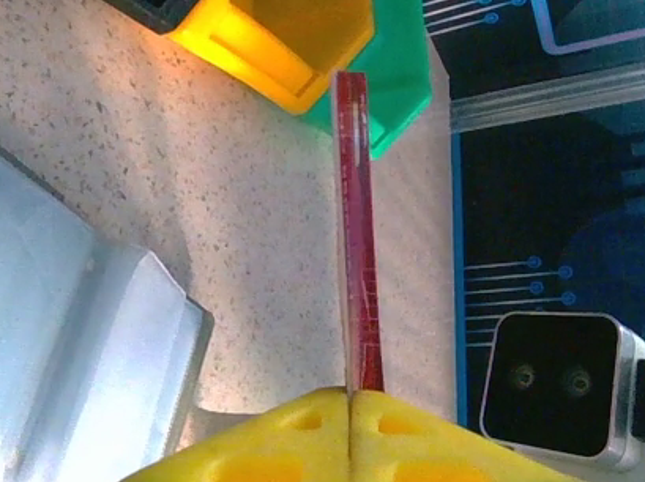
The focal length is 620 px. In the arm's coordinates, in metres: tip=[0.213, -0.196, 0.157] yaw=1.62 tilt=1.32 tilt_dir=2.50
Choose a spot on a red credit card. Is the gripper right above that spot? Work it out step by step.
Red credit card: at (354, 221)
Spot straight below the gripper: left of the image
Error right in the image ~ -0.017 m (as if seen from straight overhead; perspective puts the point's pixel right of the landing spot)
Error up in the image ~ 0.026 m
Image right, in the arm's axes = (cos(yaw), sin(yaw)) = (cos(1.62), sin(1.62)) = (-0.049, 0.999)
Image up, in the arm's axes = (-sin(yaw), cos(yaw)) = (-0.999, -0.049)
Move = error right * image right + error up * image up = -0.017 * (-0.049, 0.999) + 0.026 * (-0.999, -0.049) = (-0.025, -0.018) m
Target = tip + move = (0.213, -0.196) + (-0.025, -0.018) = (0.188, -0.214) m
Length of the move = sqrt((-0.025)**2 + (-0.018)**2) = 0.031 m
Lined up (within 0.02 m)? 0.031 >= 0.02, so no
